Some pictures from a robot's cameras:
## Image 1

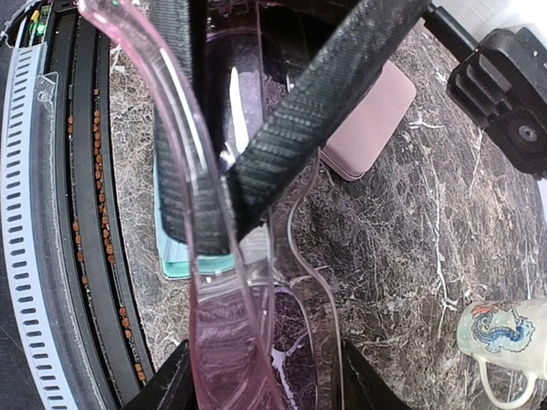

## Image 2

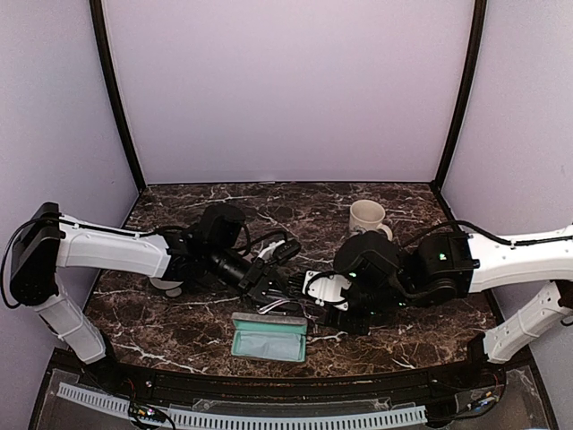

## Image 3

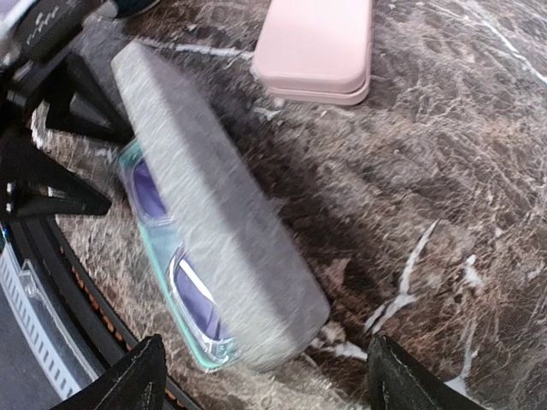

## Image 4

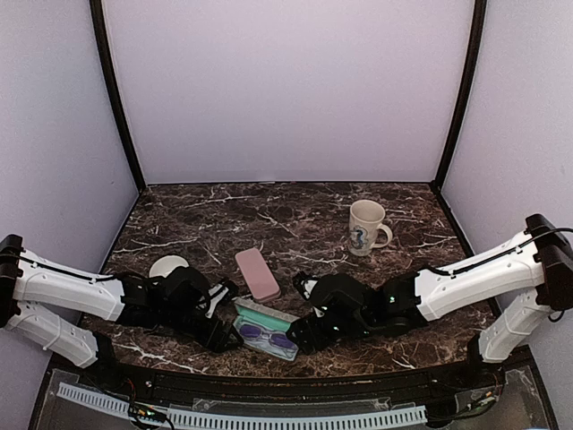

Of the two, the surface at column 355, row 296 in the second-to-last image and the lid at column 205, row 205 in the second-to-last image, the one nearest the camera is the lid at column 205, row 205 in the second-to-last image.
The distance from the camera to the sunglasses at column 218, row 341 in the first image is 6.9 cm.
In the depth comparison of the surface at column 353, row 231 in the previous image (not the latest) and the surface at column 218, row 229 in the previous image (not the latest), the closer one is the surface at column 218, row 229 in the previous image (not the latest).
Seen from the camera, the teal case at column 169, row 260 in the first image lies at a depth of 23.0 cm.
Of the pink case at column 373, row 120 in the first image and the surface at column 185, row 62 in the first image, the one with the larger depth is the pink case at column 373, row 120 in the first image.
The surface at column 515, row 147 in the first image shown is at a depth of 7.8 cm.
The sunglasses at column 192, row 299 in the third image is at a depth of 13.9 cm.
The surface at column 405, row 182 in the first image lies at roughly 31.6 cm from the camera.
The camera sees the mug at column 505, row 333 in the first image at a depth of 22.5 cm.
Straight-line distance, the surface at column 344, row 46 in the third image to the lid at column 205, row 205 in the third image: 12.7 cm.
